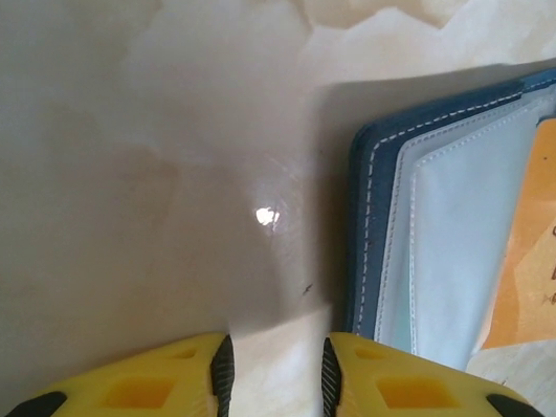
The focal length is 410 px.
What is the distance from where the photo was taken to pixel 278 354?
0.104 m

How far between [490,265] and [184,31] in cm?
10.7

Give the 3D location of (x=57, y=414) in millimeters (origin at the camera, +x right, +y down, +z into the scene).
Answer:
(-31, 29, 58)

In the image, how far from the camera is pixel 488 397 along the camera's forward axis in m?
0.063

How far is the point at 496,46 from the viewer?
0.329 ft

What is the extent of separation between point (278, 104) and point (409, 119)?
2.8 centimetres

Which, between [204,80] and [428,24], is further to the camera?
[428,24]

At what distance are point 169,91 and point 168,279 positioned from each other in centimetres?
3.5

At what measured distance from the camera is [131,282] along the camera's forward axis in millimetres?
74

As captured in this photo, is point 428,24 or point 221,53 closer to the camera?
point 221,53

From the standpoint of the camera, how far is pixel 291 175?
83mm

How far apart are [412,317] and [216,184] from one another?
0.212 feet

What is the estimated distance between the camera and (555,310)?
5.77 inches

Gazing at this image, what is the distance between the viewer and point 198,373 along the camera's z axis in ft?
0.231

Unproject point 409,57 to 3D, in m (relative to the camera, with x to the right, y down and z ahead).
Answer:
(0.028, -0.032, 0.087)

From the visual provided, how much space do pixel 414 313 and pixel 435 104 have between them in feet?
0.173

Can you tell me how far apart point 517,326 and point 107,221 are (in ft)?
0.473

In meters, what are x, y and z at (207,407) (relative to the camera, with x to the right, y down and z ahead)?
(-0.012, 0.035, 0.073)

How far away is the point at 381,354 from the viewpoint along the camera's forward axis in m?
0.078

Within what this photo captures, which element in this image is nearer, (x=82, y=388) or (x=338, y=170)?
(x=82, y=388)

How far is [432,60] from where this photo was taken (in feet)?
0.297
